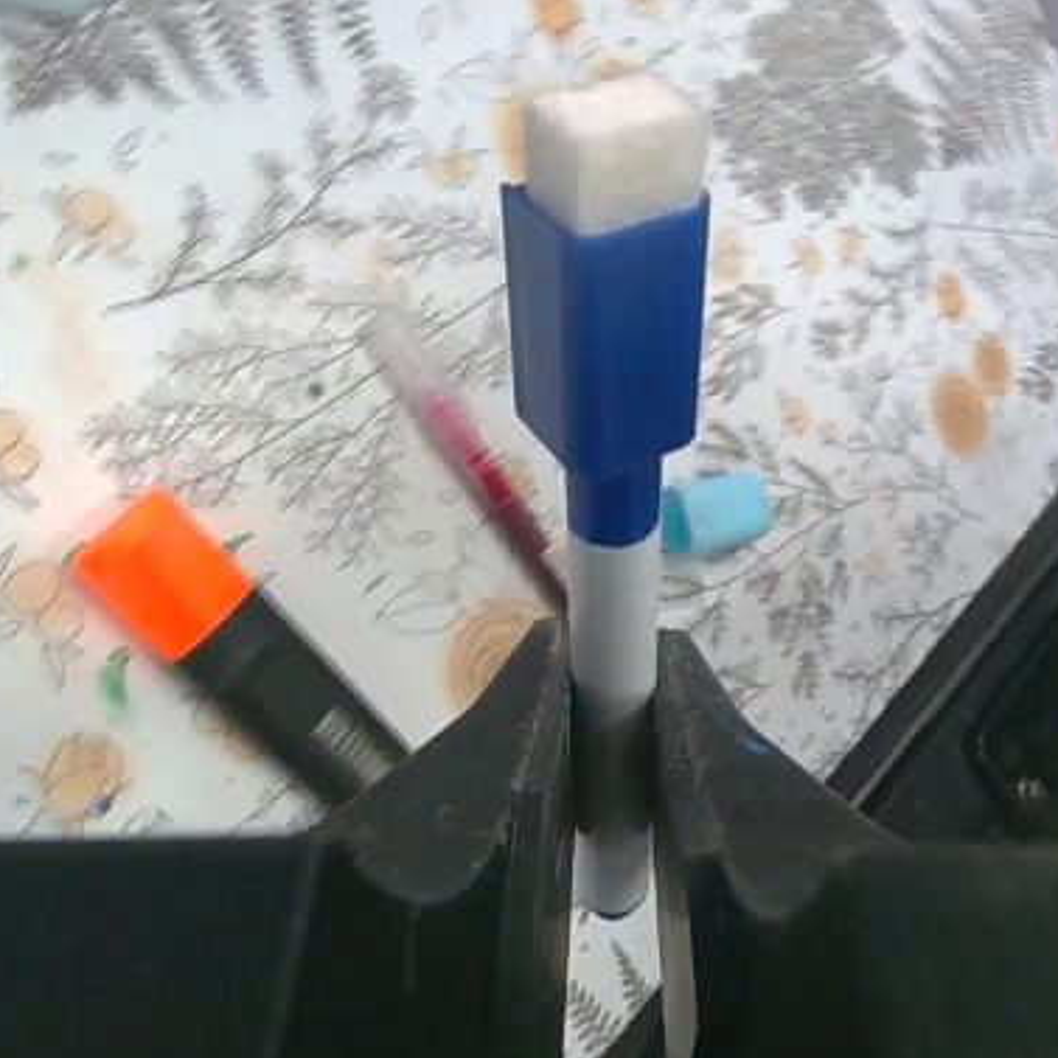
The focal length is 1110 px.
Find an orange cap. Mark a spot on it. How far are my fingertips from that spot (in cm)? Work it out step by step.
Where the fingertips would meet: at (613, 651), depth ≈ 14.9 cm
Orange cap: at (169, 579), depth ≈ 25.2 cm
Forward = object depth − fingertip depth = 25.2 − 14.9 = 10.3 cm
Right of the fingertips ≈ -10.3 cm
Down from the fingertips ≈ -0.4 cm
Straight-line distance = √(forward² + right² + down²) = √(10.3² + (-10.3)² + (-0.4)²) = 14.6 cm
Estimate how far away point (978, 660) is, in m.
0.463
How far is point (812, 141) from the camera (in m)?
0.452
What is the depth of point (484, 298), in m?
0.338
